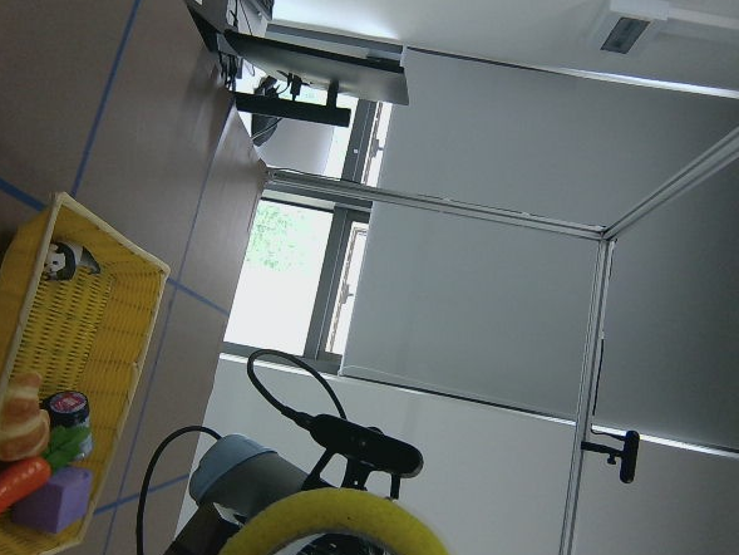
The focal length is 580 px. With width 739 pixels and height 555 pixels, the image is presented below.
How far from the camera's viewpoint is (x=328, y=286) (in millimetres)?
2867

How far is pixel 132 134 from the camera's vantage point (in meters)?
0.816

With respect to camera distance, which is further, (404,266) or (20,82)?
(404,266)

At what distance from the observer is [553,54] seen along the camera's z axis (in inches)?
111.99

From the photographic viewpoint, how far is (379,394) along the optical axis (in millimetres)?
2555

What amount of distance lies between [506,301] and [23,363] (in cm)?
224.0

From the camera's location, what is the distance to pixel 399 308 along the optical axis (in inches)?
105.24

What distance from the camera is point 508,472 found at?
247.4 centimetres

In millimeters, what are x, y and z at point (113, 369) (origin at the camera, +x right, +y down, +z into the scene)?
(-355, 128, 811)

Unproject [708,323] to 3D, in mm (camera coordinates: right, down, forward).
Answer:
(1515, 205, 2579)

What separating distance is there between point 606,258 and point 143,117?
115.1 cm

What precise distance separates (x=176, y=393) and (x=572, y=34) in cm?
240.6

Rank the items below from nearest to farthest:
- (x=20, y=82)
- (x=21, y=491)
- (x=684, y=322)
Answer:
1. (x=20, y=82)
2. (x=21, y=491)
3. (x=684, y=322)

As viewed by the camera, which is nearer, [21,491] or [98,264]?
[21,491]

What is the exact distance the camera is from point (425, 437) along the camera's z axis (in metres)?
2.512

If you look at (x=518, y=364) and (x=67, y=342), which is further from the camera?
(x=518, y=364)

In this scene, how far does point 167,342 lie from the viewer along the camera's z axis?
1087 millimetres

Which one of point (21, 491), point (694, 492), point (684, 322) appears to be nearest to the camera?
point (21, 491)

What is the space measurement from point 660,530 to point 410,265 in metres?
1.544

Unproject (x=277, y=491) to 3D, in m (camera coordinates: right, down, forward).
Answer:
(-0.077, 0.180, 0.488)

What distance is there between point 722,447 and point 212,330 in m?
2.291

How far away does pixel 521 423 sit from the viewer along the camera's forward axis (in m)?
2.509

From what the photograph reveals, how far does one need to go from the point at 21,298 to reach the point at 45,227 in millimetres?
72
